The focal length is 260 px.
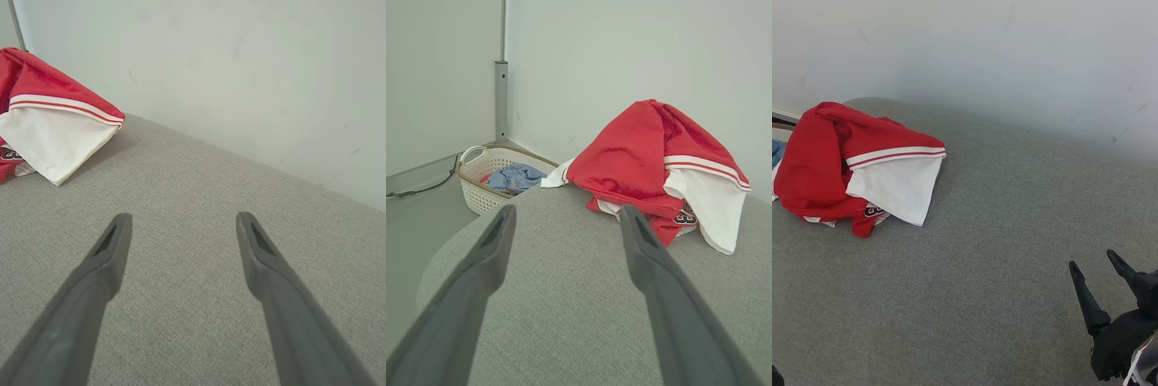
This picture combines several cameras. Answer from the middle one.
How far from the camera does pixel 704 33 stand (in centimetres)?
56.2

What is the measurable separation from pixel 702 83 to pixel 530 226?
20.83 inches

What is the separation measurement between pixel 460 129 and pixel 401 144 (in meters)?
0.191

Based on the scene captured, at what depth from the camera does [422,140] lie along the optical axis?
72.5 cm

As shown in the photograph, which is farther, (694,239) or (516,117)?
(516,117)

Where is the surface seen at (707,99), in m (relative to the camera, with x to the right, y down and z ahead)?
(0.293, -0.215, 0.611)

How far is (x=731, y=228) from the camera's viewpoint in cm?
33.0

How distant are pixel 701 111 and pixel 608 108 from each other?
0.807 ft

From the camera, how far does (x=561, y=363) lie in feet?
0.701

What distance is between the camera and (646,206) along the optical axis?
30.0 cm

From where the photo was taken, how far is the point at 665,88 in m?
0.651

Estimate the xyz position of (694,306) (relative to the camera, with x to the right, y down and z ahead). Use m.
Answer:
(0.028, 0.028, 0.065)

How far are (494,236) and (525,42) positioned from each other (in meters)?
0.887

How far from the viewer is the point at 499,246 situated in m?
0.084

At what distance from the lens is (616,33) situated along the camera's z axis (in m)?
0.657

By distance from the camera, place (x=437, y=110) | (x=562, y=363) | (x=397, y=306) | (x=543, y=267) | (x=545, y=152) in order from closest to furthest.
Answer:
(x=562, y=363) → (x=543, y=267) → (x=397, y=306) → (x=437, y=110) → (x=545, y=152)

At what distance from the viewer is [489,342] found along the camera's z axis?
21.4 cm

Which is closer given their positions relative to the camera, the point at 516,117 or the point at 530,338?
the point at 530,338

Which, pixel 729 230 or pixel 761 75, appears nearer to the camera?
pixel 729 230

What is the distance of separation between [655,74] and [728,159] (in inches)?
15.26

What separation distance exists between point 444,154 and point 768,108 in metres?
0.866

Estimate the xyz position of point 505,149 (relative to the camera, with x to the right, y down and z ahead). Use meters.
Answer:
(-0.244, -0.144, 0.848)

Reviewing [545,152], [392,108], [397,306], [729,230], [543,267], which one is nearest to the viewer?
[543,267]
